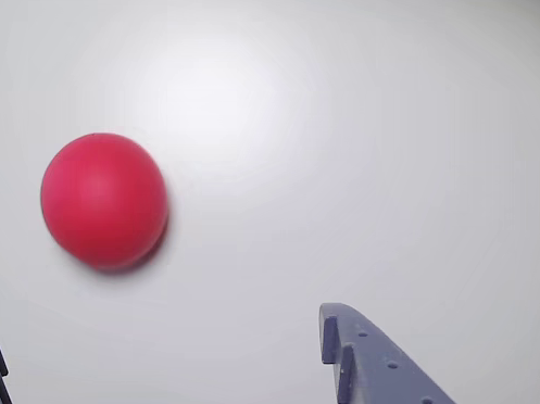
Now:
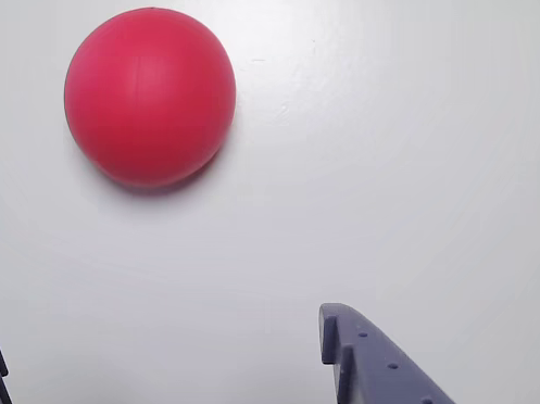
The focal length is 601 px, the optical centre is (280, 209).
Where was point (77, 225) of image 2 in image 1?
[64, 315]
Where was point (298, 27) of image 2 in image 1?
[210, 132]
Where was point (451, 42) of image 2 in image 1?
[338, 118]
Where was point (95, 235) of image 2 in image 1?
[79, 321]
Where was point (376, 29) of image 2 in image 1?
[273, 121]
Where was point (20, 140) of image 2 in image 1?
[9, 254]
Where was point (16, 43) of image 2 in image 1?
out of view
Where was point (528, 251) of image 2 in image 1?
[434, 280]
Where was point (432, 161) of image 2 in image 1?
[336, 221]
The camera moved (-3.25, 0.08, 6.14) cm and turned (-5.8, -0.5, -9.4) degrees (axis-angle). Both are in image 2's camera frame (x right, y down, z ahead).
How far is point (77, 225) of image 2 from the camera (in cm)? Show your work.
Same point in image 1: (64, 315)
Lens distortion: too large to triangulate
Depth by eye ~ 24.5 cm
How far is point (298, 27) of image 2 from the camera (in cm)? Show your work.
Same point in image 1: (210, 132)
Lens distortion: too large to triangulate
Depth by eye ~ 24.9 cm
